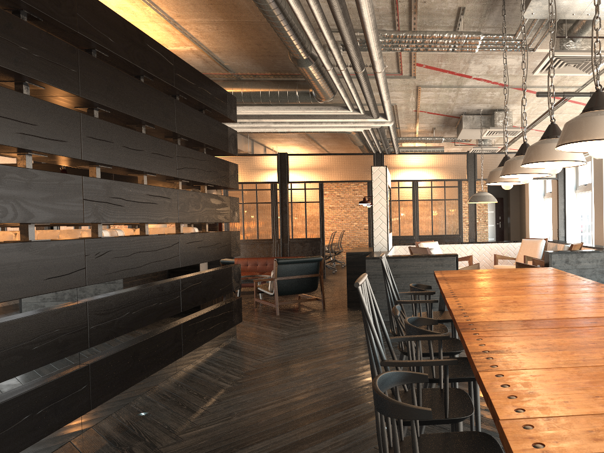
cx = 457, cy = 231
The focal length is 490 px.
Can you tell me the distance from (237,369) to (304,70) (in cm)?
284

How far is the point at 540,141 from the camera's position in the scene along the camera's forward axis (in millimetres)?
2638

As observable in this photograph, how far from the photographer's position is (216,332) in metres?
4.98

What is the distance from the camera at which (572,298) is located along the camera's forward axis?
2.90 m

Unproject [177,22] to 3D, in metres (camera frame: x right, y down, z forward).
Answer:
(-2.52, -1.88, 4.41)

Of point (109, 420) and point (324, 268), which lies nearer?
point (109, 420)

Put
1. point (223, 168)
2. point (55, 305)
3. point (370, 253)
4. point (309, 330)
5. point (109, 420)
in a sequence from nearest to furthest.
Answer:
point (55, 305) < point (109, 420) < point (223, 168) < point (309, 330) < point (370, 253)

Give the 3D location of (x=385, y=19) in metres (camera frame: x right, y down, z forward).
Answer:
(-0.66, -1.92, 4.45)

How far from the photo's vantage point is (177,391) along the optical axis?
3748mm

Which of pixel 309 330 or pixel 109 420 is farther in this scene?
pixel 309 330

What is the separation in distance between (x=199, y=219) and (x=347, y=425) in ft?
8.86

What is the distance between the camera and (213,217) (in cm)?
497

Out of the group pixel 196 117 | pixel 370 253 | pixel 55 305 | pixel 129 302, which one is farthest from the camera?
pixel 370 253

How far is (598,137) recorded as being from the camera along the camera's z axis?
1.87m

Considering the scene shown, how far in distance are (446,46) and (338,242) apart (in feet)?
33.4

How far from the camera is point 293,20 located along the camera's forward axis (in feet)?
12.7

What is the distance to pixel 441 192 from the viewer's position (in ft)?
37.9

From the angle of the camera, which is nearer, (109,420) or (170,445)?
(170,445)

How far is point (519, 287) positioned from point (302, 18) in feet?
8.04

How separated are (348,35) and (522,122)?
1554 mm

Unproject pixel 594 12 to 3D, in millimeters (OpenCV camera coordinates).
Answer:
(1057, -1706, 3816)

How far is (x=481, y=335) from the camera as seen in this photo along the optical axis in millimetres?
2006

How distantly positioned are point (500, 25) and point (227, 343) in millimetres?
4297
